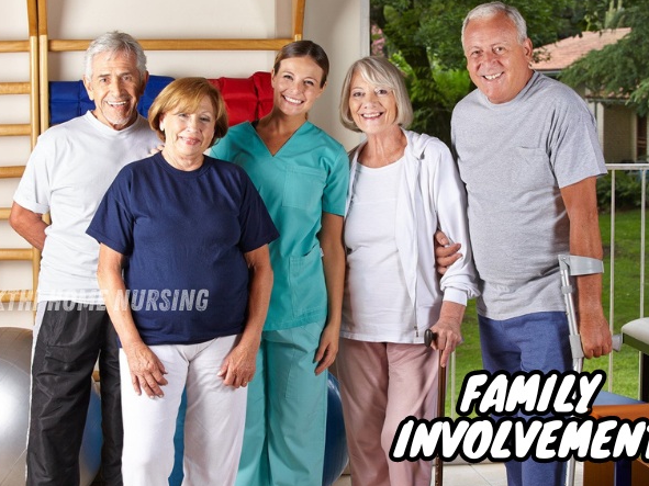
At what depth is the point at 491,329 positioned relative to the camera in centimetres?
245

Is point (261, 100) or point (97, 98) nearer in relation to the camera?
point (97, 98)

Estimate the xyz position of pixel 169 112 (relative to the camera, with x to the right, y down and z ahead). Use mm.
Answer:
(-359, -303, 2187)

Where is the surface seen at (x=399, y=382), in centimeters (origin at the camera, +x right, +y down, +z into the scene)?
(20, 37, 248)

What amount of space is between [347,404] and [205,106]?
91 centimetres

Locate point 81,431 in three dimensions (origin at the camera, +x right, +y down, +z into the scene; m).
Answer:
(-0.65, 0.51, 2.53)

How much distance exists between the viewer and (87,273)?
7.83 ft

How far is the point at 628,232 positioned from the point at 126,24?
4.62m

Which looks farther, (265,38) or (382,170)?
(265,38)

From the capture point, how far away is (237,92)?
325cm

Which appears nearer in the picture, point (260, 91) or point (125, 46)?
point (125, 46)

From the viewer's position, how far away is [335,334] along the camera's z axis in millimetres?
2498

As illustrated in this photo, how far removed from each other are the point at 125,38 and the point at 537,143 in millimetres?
1063

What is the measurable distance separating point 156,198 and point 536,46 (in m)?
5.08

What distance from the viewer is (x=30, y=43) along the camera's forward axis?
3274 millimetres

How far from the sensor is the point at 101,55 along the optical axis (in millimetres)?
2377

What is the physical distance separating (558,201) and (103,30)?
6.18ft

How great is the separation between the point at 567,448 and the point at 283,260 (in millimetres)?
834

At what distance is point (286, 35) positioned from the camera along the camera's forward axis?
11.2 ft

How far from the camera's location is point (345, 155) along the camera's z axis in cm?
247

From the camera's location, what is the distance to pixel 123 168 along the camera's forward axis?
2217 mm
